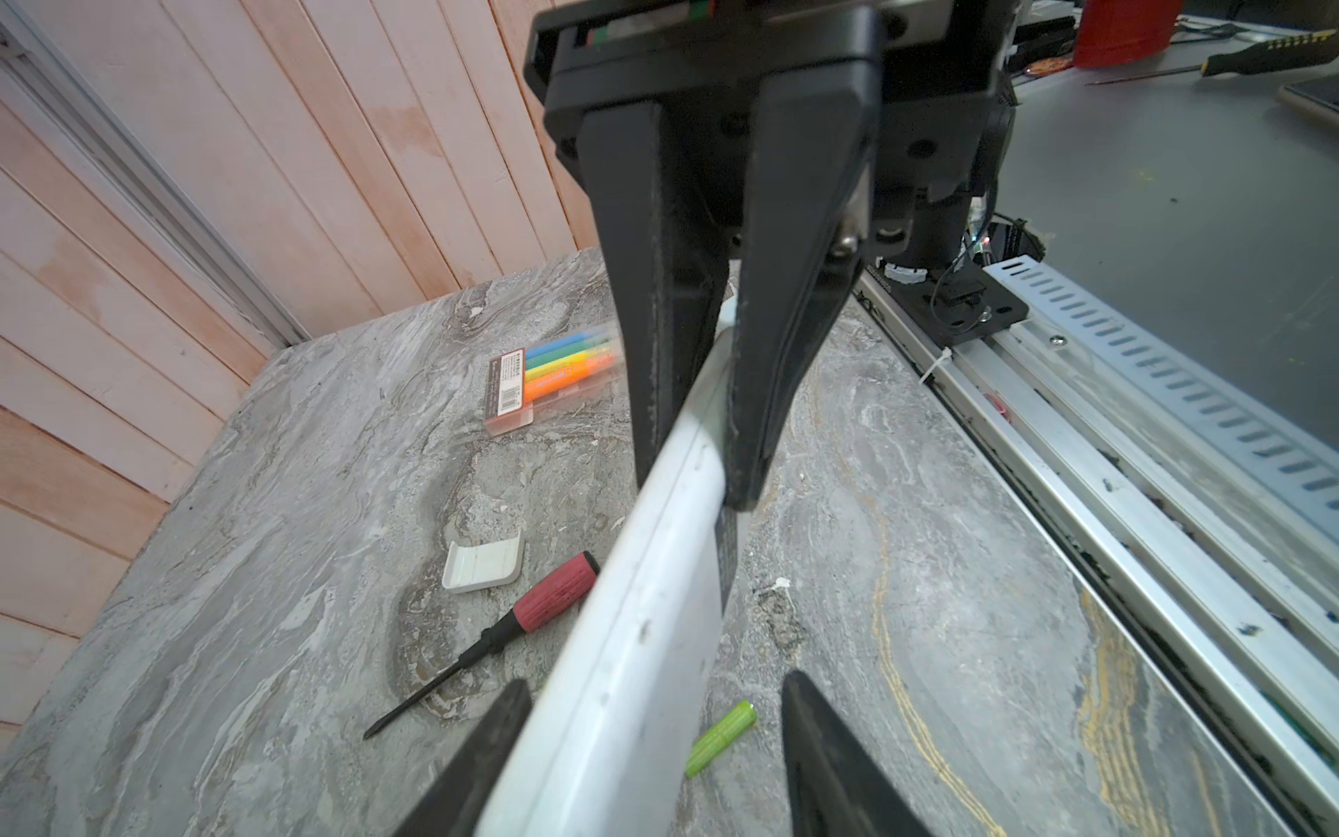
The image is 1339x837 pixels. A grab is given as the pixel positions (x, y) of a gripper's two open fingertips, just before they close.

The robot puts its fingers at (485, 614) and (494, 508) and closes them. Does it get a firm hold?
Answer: No

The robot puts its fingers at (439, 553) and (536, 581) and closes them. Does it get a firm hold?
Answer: Yes

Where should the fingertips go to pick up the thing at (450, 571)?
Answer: [[438, 576], [538, 561]]

